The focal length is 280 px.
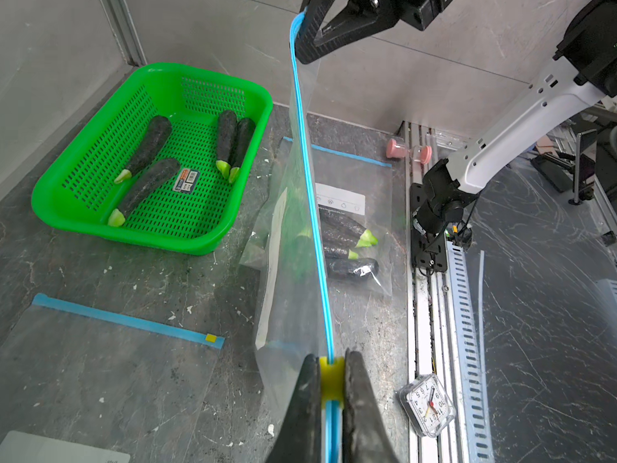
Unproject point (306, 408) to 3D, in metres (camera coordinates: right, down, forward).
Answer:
(0.000, 0.042, 0.073)

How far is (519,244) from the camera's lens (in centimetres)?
57.6

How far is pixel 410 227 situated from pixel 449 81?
0.376 meters

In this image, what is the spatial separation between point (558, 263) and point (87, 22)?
1132 millimetres

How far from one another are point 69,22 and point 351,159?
0.627 meters

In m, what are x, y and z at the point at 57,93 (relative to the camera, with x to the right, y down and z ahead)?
(-0.501, -0.261, 0.591)

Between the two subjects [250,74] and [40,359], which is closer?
[40,359]

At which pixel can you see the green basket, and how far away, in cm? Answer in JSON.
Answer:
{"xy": [203, 77], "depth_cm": 58.6}

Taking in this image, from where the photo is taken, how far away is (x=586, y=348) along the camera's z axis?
47.7cm

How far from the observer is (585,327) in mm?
497

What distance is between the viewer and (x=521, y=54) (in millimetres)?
568

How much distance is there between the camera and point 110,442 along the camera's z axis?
36.5 centimetres

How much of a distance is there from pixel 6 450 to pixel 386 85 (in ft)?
2.825

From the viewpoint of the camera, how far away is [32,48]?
529 millimetres

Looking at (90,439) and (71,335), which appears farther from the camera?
(71,335)

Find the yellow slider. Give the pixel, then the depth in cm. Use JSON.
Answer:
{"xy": [332, 379], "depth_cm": 8.5}

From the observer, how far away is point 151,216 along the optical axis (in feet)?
1.681

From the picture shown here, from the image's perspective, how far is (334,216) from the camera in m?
0.525

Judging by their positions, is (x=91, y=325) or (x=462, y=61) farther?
(x=462, y=61)
